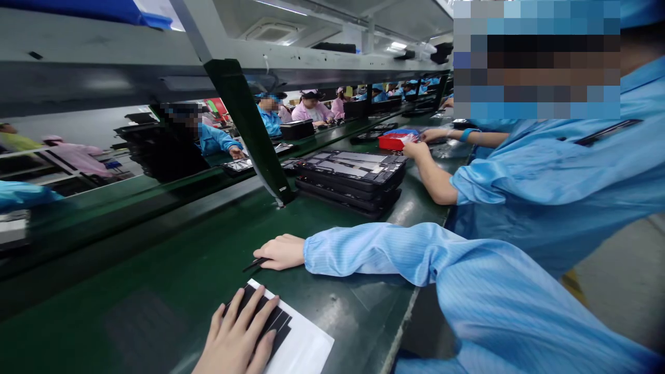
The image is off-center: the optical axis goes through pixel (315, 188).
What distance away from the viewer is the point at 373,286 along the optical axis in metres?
0.244

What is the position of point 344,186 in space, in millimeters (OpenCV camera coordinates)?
(65, -5, 358)

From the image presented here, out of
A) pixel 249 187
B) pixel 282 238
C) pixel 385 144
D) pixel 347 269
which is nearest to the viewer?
pixel 347 269

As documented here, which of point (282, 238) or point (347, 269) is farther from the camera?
point (282, 238)

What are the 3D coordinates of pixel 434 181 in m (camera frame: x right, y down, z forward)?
(0.287, -0.021, 0.388)

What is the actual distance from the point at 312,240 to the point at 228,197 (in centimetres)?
42.7

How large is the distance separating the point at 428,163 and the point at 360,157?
0.196m

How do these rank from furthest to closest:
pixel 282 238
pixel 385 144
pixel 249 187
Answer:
1. pixel 385 144
2. pixel 249 187
3. pixel 282 238

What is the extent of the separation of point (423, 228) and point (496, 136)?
2.274 feet

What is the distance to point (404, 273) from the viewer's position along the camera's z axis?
0.232 metres

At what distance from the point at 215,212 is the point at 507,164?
0.707 metres

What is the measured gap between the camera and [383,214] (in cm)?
37.7

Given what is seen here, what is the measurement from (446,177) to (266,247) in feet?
1.405

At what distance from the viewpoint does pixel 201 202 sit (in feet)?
1.903

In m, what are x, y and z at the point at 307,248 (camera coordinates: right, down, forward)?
(-0.014, 0.137, 0.277)

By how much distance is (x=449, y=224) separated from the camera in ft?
1.693

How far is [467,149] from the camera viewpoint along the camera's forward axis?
0.678 meters

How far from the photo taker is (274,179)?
0.410 m

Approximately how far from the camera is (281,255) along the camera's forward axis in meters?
0.276

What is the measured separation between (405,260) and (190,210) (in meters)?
0.626

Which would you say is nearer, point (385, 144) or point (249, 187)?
point (249, 187)

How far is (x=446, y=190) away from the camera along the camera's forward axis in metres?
0.358

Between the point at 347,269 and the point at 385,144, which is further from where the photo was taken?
the point at 385,144
